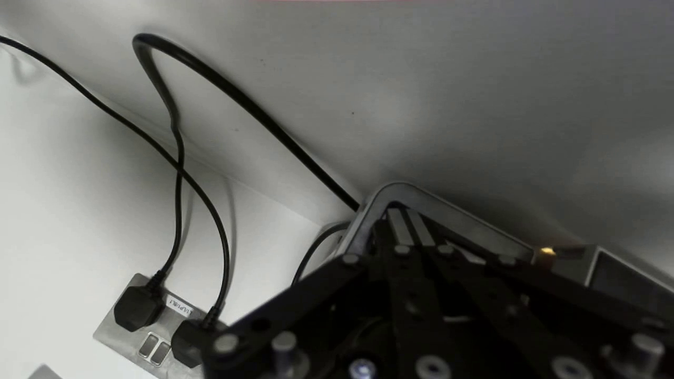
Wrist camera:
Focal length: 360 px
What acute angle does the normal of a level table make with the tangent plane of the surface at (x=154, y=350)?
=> about 3°
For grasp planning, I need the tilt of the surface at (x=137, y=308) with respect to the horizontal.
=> about 89°
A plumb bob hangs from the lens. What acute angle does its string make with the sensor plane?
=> about 16°
